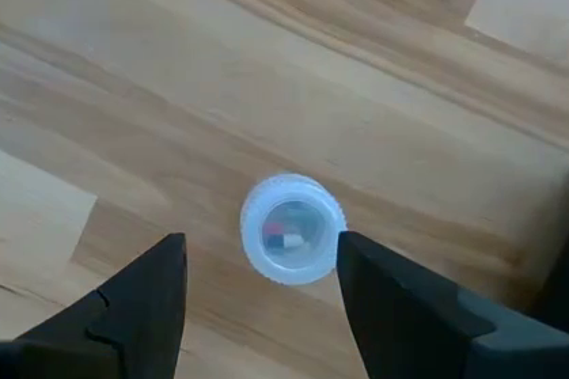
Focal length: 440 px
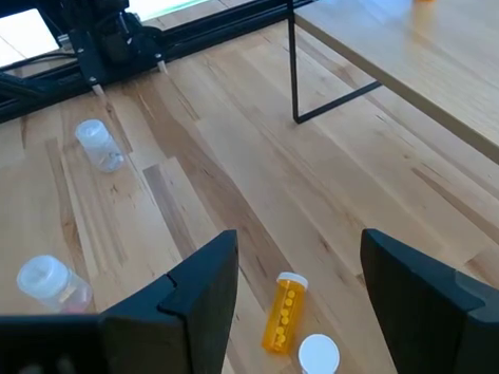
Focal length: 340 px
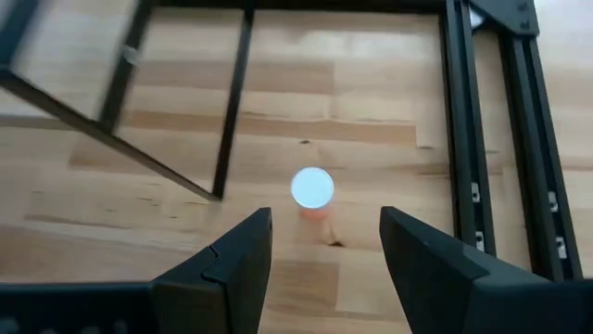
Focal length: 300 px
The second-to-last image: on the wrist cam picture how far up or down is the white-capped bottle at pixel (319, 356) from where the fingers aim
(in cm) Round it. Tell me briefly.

That's 13 centimeters down, gripper frame.

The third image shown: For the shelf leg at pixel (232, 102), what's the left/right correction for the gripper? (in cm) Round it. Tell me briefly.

Approximately 8 centimeters to the left.

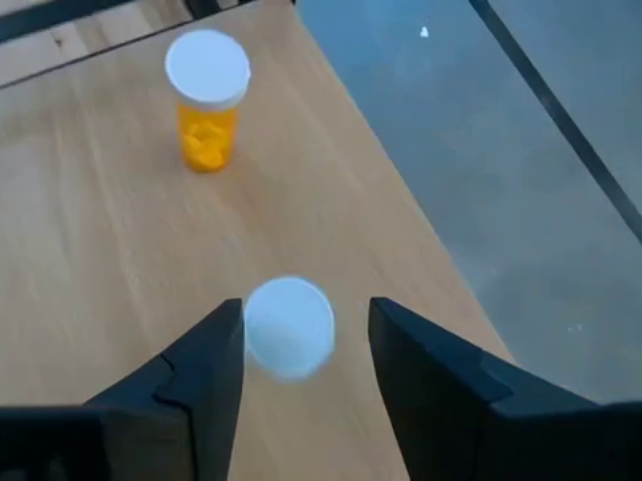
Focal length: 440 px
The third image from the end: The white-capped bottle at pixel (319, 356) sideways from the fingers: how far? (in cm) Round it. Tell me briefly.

2 centimeters to the right to line up with the white-capped bottle at pixel (319, 356).

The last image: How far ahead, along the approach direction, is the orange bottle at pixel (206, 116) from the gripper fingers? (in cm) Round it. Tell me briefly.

About 6 centimeters.

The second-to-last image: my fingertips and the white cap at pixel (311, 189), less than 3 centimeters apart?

Nope.

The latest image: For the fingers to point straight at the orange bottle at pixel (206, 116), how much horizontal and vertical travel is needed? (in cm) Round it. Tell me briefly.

Slide 3 centimeters to the left and 4 centimeters up.

